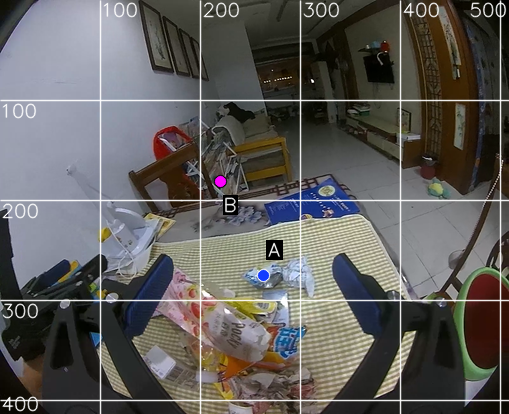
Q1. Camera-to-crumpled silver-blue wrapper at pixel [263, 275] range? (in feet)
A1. 1.2 ft.

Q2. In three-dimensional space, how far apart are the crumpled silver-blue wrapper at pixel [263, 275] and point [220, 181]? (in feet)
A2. 3.8 ft.

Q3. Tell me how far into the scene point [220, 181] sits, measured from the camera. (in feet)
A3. 4.8 ft.

